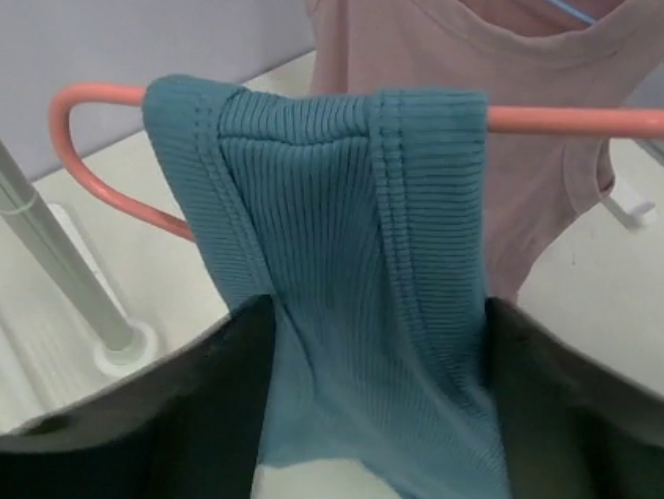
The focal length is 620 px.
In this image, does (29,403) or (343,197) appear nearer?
(343,197)

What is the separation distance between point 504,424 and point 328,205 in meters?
0.060

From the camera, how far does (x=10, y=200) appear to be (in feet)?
1.157

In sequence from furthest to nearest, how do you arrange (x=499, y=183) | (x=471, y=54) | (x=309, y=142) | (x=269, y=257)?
(x=499, y=183) → (x=471, y=54) → (x=269, y=257) → (x=309, y=142)

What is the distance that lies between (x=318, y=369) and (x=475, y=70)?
0.345 meters

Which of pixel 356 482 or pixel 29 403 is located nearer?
pixel 29 403

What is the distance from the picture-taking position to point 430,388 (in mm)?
146

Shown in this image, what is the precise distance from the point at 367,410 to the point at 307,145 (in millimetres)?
81

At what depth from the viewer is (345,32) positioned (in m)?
0.514

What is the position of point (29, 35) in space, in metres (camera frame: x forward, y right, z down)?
(0.565, -0.267, -0.190)

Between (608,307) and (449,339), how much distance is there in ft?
1.703

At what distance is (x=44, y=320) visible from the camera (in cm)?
60.7

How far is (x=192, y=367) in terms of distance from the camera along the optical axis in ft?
0.340

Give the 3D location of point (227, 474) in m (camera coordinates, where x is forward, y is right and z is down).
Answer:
(0.110, -0.018, 0.039)

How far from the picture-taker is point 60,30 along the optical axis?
1.894 feet

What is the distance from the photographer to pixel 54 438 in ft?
0.234

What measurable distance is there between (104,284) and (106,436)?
0.564 metres

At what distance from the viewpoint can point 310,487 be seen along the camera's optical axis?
0.520m

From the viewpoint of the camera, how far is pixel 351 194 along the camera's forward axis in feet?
0.389

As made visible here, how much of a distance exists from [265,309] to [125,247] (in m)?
0.536

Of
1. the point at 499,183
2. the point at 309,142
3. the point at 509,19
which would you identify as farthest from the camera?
the point at 499,183

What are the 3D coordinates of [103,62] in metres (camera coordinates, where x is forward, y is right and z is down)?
(0.628, -0.226, -0.187)

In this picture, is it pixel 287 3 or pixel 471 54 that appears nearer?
pixel 471 54
